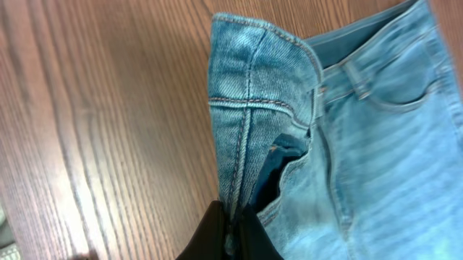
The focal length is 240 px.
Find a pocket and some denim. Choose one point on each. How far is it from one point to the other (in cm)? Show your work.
Pocket: pixel (402, 83), depth ≈ 28.3 cm
Denim: pixel (349, 89), depth ≈ 27.1 cm
Offset across the image ≈ 7.1 cm
Depth offset = 28.3 - 27.1 = 1.2 cm
Total distance = sqrt(offset across the image^2 + depth offset^2) = sqrt(7.1^2 + 1.2^2) = 7.2 cm
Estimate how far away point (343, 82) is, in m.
0.270
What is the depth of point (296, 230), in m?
0.257
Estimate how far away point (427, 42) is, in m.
0.288
